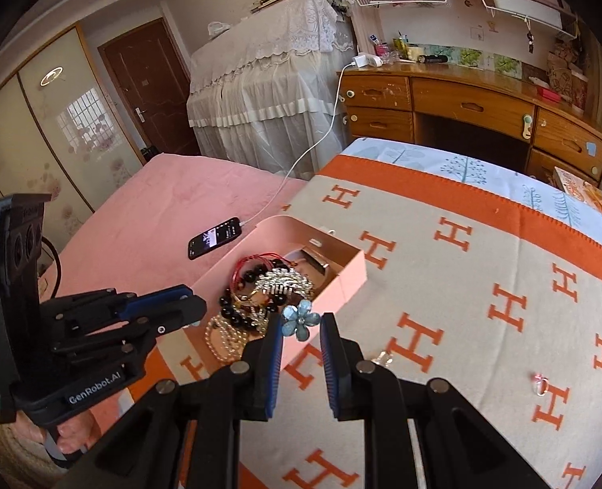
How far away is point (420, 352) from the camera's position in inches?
7.28

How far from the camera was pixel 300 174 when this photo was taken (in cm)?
145.2

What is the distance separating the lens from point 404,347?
0.194 meters

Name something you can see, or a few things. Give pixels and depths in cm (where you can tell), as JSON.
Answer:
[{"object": "blue flower brooch", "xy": [300, 318], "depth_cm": 12.2}, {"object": "small pink ring", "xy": [540, 382]}, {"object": "h-patterned blanket", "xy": [460, 300], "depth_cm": 20.4}]

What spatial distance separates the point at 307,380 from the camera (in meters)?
0.198

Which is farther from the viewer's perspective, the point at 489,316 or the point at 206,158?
the point at 206,158

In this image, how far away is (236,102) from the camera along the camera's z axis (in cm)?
131.8

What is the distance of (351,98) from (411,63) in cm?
37.6

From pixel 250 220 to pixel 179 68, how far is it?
9.963 feet

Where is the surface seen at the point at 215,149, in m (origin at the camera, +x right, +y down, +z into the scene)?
(-0.718, -0.811, 1.880)

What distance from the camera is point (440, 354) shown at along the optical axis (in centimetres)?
17.7

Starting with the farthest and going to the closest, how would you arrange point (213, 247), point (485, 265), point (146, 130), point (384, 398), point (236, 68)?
point (146, 130) → point (236, 68) → point (213, 247) → point (485, 265) → point (384, 398)

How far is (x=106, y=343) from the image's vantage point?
94 mm

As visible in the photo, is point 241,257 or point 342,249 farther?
point 241,257

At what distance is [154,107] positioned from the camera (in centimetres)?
224.2

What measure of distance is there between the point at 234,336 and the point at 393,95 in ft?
3.304

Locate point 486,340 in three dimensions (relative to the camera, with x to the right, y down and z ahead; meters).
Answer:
(0.174, 0.087, 0.168)

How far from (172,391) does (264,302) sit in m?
0.184
